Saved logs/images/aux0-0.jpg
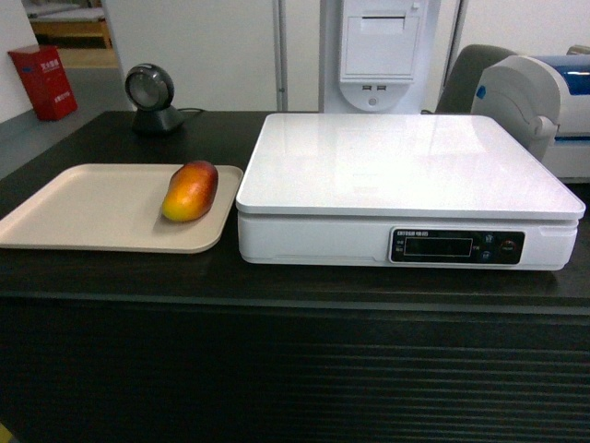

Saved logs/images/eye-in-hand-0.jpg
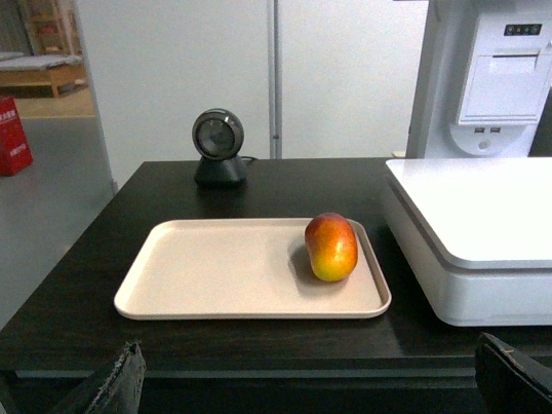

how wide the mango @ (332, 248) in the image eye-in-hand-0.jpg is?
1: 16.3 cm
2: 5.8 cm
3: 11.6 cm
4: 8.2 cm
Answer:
2
